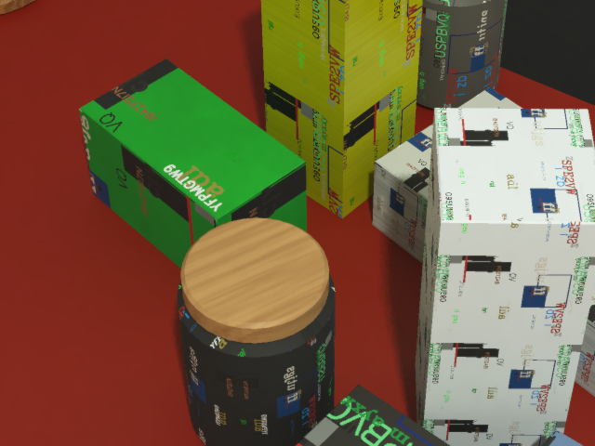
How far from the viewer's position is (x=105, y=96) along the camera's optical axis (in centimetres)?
86.5

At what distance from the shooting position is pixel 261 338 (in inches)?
27.11

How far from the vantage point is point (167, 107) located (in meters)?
0.86

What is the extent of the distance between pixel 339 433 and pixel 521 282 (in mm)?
127

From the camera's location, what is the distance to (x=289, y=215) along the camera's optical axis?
843 millimetres

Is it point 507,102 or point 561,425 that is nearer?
point 561,425

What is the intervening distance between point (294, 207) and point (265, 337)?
0.17 metres

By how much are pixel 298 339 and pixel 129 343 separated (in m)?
0.16

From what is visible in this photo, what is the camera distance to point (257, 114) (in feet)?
3.16

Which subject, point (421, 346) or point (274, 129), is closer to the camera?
point (421, 346)

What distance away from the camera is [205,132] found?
2.759ft

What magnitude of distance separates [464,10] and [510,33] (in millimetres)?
565

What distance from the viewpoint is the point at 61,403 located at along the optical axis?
79.9 cm

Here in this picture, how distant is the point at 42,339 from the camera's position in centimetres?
83.1

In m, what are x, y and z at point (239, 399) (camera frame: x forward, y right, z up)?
(0.720, -0.029, -0.089)

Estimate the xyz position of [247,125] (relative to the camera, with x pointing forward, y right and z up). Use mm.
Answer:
(845, -30, 58)

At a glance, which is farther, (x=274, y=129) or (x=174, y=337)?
(x=274, y=129)
